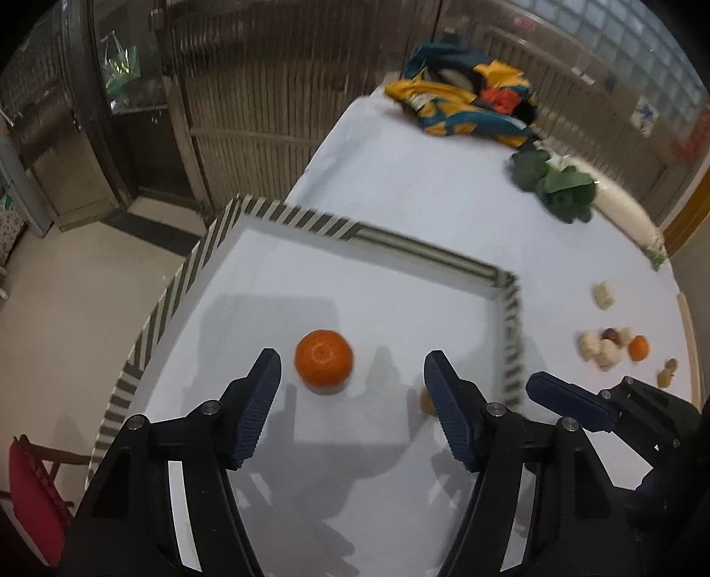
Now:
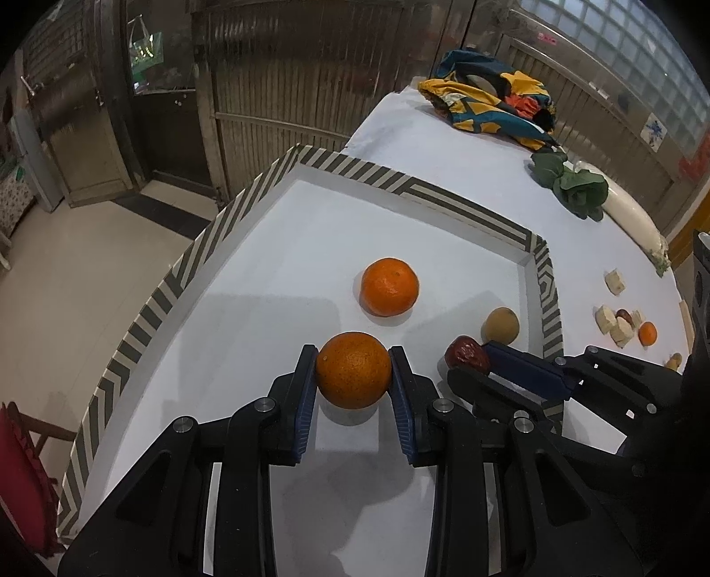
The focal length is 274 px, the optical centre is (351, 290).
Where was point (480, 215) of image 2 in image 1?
[438, 255]
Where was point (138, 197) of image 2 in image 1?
[125, 215]
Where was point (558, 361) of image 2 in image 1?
moved
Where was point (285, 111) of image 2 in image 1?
[258, 120]
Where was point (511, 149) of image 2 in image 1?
[489, 149]
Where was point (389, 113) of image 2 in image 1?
[355, 123]
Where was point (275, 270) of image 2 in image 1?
[224, 340]
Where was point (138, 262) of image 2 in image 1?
[131, 282]
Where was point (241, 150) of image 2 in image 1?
[219, 163]
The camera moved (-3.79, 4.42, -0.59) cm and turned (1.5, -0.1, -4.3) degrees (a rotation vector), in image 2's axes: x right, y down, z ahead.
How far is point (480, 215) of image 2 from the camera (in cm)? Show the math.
Match in image 1: (438, 255)
Lens distortion: too large to triangulate
Depth ≈ 19.6 cm
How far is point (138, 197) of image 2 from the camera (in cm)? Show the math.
Match in image 1: (125, 215)
Lens distortion: too large to triangulate
Depth ≈ 126.8 cm
